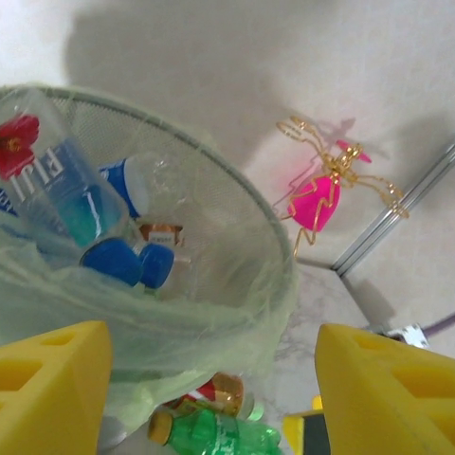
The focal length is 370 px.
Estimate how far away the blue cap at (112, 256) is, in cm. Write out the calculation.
True size: about 3.3 cm
Endpoints: (91, 248), (142, 269)
Size in the image = sqrt((142 - 91)^2 + (269 - 248)^2) = 55 px
Distance = focal length * true size / size in the image = 370 * 3.3 / 55 = 22.2 cm
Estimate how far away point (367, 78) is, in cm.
65.0
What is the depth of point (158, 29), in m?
0.51
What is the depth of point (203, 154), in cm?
38.7
